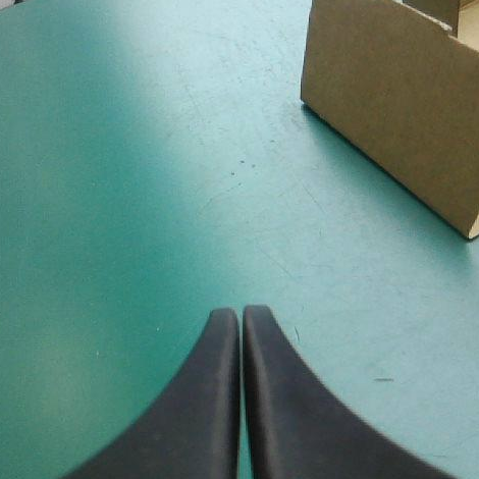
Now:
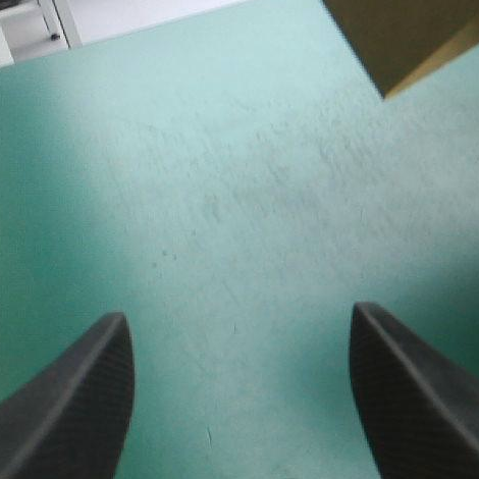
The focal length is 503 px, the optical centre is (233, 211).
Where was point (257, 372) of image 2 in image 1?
[345, 276]
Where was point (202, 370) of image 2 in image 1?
[287, 274]
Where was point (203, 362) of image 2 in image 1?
[287, 266]
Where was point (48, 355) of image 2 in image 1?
[133, 259]
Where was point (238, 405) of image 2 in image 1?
[327, 307]
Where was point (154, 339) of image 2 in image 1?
[236, 245]
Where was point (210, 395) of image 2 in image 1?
[296, 298]
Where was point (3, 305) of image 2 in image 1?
[88, 214]
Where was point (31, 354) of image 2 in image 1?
[117, 259]
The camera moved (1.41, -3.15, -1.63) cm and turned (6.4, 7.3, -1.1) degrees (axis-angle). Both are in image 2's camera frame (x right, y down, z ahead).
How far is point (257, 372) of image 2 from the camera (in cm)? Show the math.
Same point in image 1: (345, 276)
Lens distortion: small
With the camera's turn undone = (345, 276) rotated by (-6.4, -7.3, 1.1) degrees = (279, 334)
Shift in y = 334 - 372 = -38 px
Pixels from centre = 334 - 211 = 123 px
Depth = (focal length * move down - pixels from centre * move ahead) / shift = (503 * (-3.15) - 123 * (-1.63)) / (-38) = (-1584.45 - (-200.49)) / (-38) = -1383.96 / (-38) = 36.4 cm
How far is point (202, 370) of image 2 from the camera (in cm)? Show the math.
Same point in image 1: (287, 274)
Lens distortion: small
With the camera's turn undone = (287, 274) rotated by (-6.4, -7.3, 1.1) degrees = (221, 332)
Shift in y = 332 - 370 = -38 px
Pixels from centre = 332 - 211 = 121 px
Depth = (focal length * move down - pixels from centre * move ahead) / shift = (503 * (-3.15) - 121 * (-1.63)) / (-38) = (-1584.45 - (-197.23)) / (-38) = -1387.22 / (-38) = 36.5 cm
